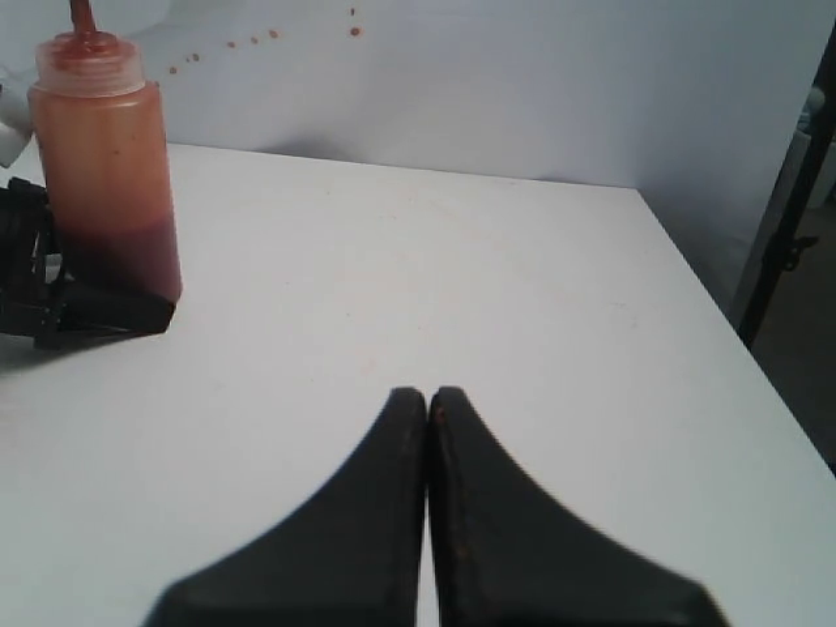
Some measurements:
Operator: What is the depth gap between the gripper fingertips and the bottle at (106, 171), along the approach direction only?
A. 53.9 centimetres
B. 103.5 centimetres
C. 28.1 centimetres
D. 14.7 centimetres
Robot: C
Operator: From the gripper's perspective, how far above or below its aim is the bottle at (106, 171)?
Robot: 0.4 centimetres up
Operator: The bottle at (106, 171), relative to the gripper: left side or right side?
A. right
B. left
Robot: B
